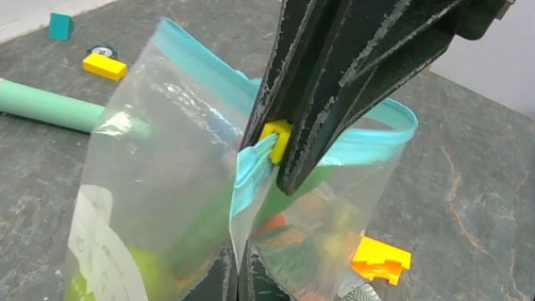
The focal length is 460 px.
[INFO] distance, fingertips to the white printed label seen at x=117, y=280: 7.4 cm
